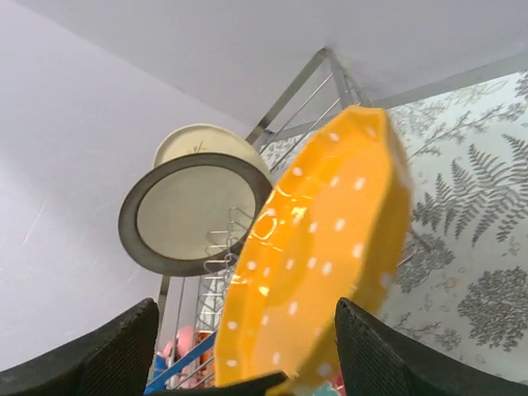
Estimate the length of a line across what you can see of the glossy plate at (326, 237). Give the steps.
Physical size ≈ 15.4 cm
Edge pixels: (267, 395), (377, 109)
Size in pixels = sqrt((377 - 267)^2 + (395 - 109)^2) = 306 px
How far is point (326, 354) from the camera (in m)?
0.188
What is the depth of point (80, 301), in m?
0.733
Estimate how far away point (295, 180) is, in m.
0.293
